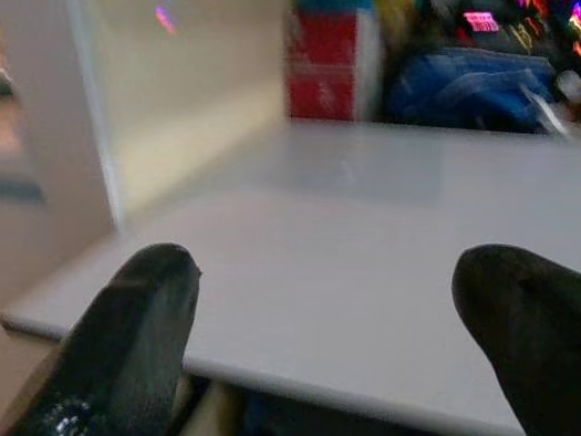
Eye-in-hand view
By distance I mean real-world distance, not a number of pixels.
### Calculate the distance from point 455,432 to point 398,82. Tell me briefly.
Close to 87.3 cm.

### What's the range from the camera to point 455,432? Tell me briefly.
Somewhere near 23.2 cm.

### From the camera's viewpoint, is point 149,289 closer in than point 398,82?
yes

### What's the distance to point 28,120 from the camera position? Answer in a sentence.
I'd say 45.0 cm.

### Taking depth into account, what's the distance between point 149,289 and point 28,120? Tell me briefly.
Just about 45.7 cm.

### Along the viewing direction, how far away is point 153,184? Tell me briefly.
Roughly 54.7 cm.

